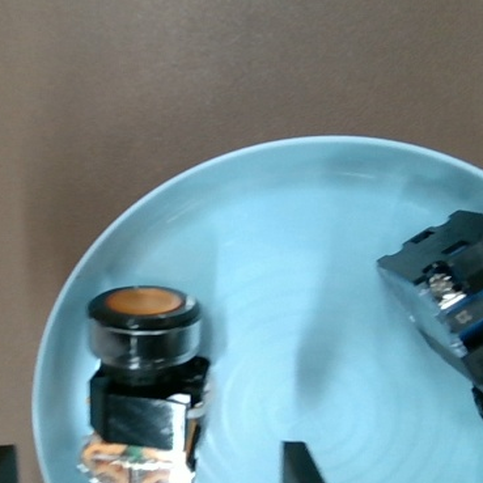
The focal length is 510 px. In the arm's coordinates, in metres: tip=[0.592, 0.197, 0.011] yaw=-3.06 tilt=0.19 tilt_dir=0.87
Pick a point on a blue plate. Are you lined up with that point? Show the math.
Blue plate: pixel (284, 210)
Spot straight below the gripper: (151, 459)
Offset right in the image ≈ 0.042 m
Offset up in the image ≈ 0.079 m
Image right, in the arm's axes = (cos(yaw), sin(yaw)) = (cos(-3.06), sin(-3.06)) = (-0.997, -0.082)
Image up, in the arm's axes = (-sin(yaw), cos(yaw)) = (0.082, -0.997)
Move = offset right · image right + offset up · image up = 0.042 · (-0.997, -0.082) + 0.079 · (0.082, -0.997) = (-0.035, -0.082) m
New position = tip + move = (0.592, 0.197) + (-0.035, -0.082) = (0.557, 0.115) m
Distance to move = √((-0.035)² + (-0.082)²) = 0.089 m
Lined up (within 0.02 m)? 0.089 ≥ 0.02, so no
